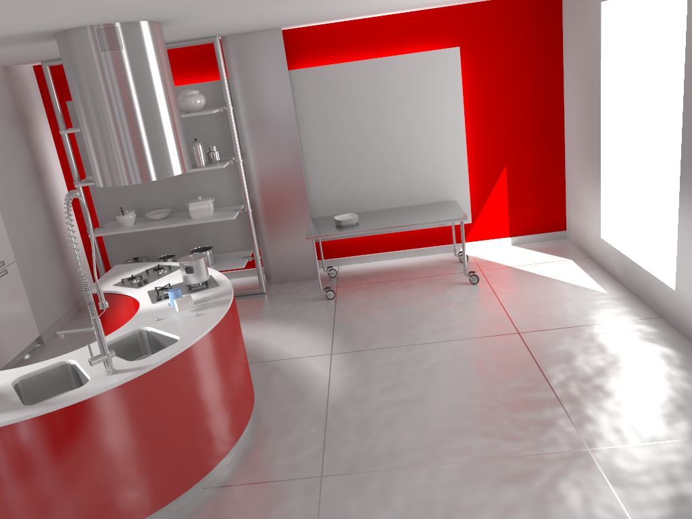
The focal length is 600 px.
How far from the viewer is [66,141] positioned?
19.3ft

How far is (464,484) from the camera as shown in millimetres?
3193

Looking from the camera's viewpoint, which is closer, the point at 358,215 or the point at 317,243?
the point at 358,215

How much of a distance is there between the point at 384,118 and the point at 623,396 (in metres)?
3.55

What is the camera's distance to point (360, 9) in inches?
197

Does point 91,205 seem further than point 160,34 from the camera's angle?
Yes

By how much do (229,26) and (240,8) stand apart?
121cm

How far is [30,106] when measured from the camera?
615cm

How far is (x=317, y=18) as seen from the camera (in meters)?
5.32

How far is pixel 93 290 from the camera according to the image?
4351 mm

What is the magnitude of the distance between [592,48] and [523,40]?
904mm

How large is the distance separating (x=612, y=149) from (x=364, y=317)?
2738 millimetres

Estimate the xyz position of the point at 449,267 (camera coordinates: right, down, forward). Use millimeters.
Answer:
(1099, 83, 6390)

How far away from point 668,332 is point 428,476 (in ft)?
7.72

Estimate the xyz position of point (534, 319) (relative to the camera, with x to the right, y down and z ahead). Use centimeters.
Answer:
(156, 50, 494)

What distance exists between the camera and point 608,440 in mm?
3381

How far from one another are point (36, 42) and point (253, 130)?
2.35 metres

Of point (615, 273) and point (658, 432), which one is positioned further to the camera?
point (615, 273)

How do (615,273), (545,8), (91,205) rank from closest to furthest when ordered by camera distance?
(615,273) < (545,8) < (91,205)

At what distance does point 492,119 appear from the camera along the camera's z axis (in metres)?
6.39

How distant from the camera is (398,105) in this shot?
606cm

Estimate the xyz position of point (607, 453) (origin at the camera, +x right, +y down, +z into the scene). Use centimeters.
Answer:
(143, 106, 328)

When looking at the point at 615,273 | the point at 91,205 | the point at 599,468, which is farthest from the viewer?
the point at 91,205
